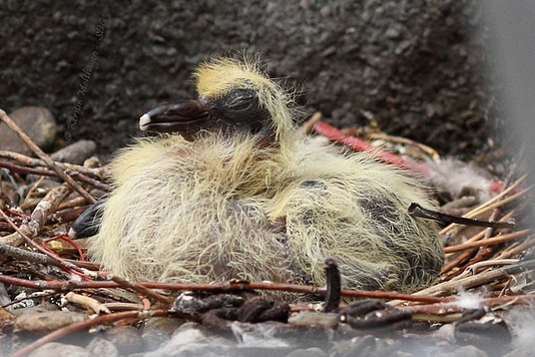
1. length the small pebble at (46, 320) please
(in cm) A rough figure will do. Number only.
2
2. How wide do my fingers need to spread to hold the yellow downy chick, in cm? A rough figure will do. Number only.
7
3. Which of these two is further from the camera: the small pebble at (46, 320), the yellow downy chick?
yellow downy chick
